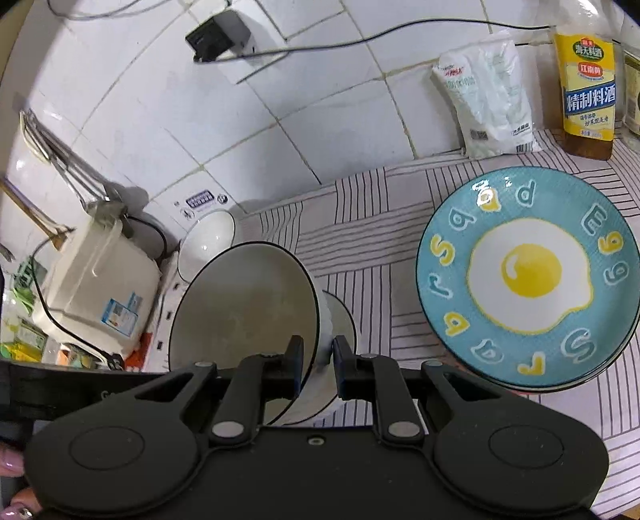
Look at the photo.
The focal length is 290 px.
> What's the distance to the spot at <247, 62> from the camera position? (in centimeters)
28 cm.
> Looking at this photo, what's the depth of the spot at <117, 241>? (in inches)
18 in.
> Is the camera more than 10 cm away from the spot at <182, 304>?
Yes.
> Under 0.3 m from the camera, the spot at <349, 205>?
No.
